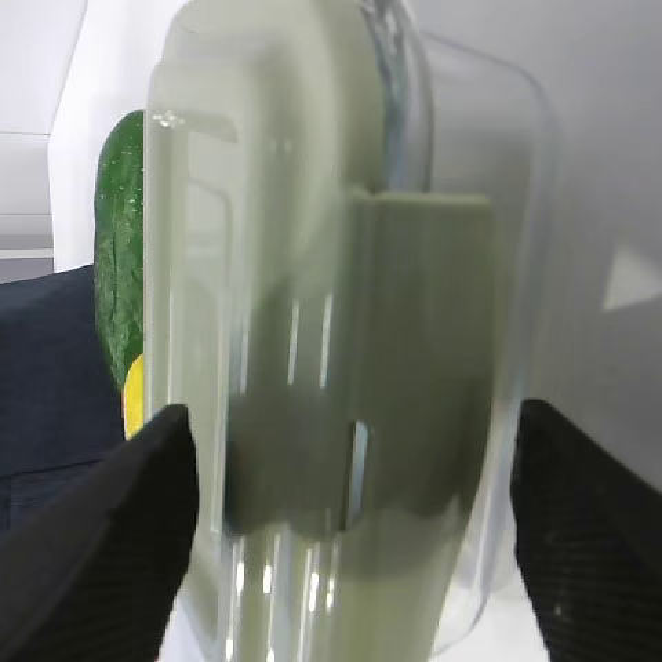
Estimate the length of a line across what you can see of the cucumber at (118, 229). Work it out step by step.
True size ≈ 14.2 cm
Edge pixels: (118, 385), (119, 122)
Size in the image = √((119 − 118)² + (385 − 122)²) = 263 px
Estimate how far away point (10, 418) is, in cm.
40.4
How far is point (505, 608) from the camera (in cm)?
15.1
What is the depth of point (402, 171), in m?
0.09
